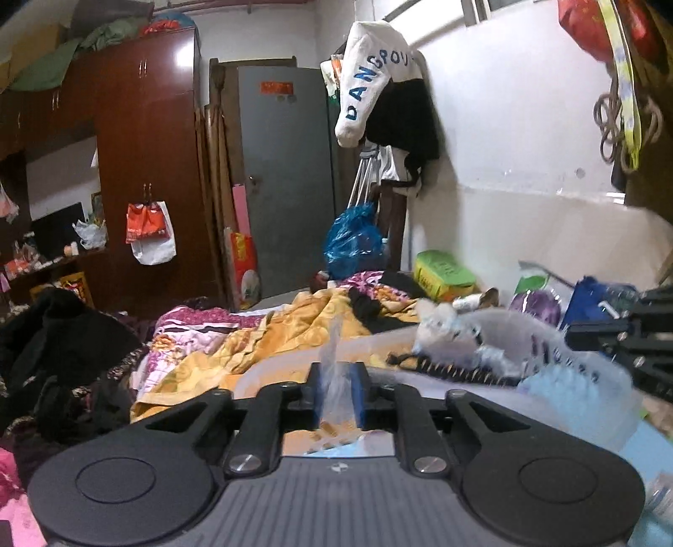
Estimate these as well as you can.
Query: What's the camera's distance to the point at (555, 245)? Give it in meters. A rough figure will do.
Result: About 0.79 m.
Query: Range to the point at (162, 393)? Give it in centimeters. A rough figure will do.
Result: About 72 cm from the camera.
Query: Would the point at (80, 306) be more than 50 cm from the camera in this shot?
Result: yes
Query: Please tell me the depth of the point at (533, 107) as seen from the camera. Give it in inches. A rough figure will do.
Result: It's about 28 in away.
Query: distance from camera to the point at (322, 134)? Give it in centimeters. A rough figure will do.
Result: That's 239 cm.
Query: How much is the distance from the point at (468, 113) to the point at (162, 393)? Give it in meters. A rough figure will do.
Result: Looks like 1.39 m.
